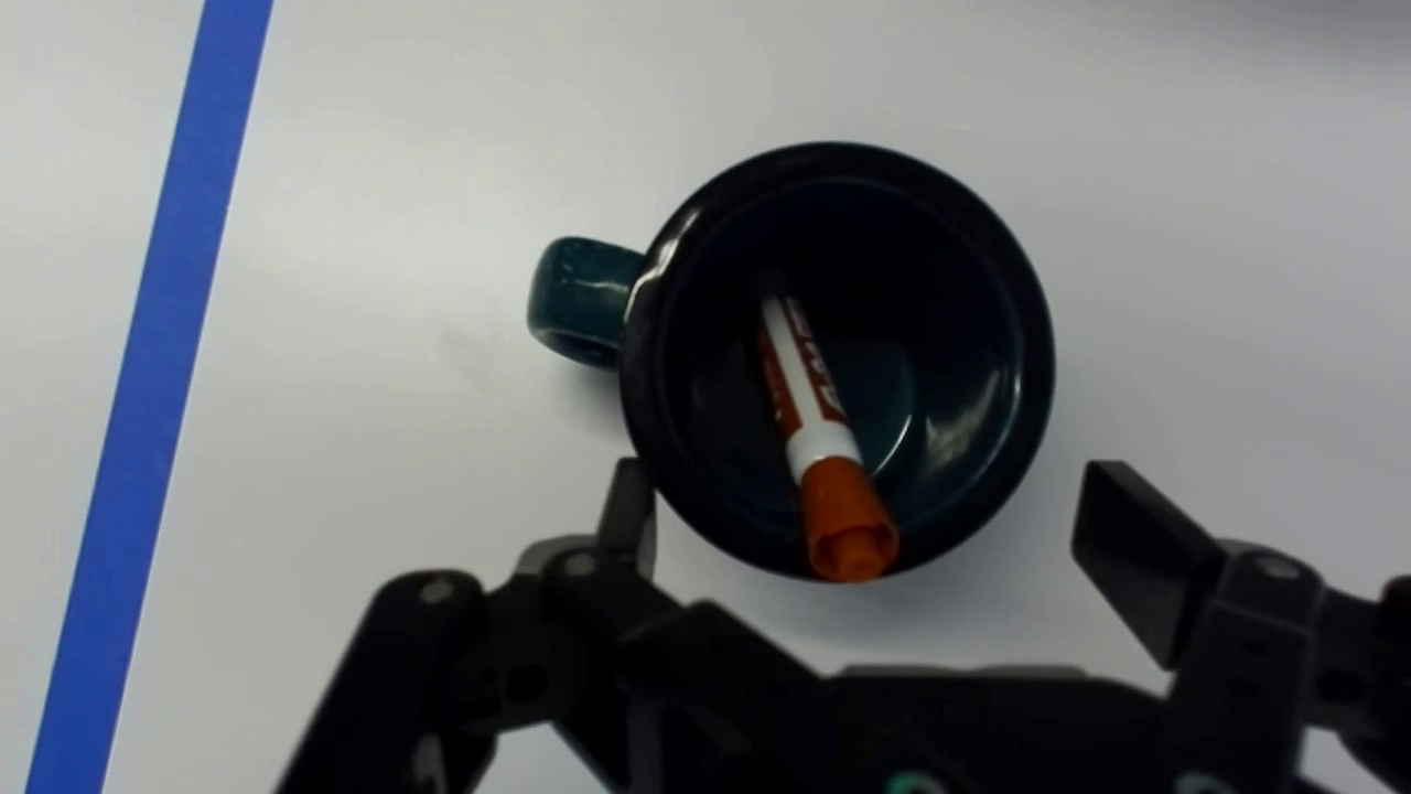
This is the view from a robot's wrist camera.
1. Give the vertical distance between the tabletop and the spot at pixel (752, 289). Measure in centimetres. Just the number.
3.4
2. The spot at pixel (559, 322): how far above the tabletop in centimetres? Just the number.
7.5
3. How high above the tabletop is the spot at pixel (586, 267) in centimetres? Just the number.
7.9
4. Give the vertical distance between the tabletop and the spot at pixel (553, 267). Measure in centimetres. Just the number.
7.6
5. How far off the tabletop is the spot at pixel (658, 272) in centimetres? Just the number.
9.0
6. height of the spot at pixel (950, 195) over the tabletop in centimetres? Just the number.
9.0
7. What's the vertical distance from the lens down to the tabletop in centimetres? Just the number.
27.7
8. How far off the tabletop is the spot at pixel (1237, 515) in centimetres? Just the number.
0.0
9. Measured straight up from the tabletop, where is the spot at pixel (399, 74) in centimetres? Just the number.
0.0
